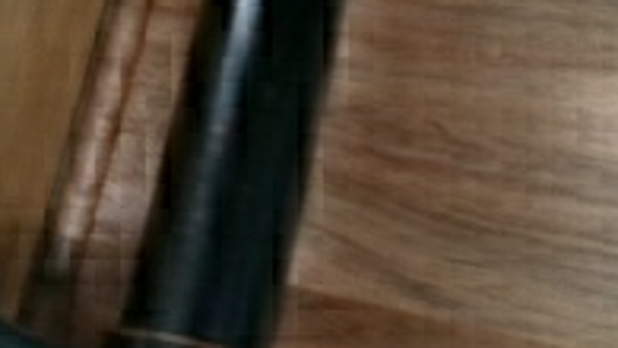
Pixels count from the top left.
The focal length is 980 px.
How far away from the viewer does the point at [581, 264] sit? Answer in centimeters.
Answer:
19.7
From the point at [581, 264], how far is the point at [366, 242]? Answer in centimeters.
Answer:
4.3
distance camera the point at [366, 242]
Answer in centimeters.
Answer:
20.0
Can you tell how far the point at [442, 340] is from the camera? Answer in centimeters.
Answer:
19.4
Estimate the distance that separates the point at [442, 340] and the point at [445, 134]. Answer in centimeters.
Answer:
4.3
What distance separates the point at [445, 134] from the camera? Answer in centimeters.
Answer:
20.6
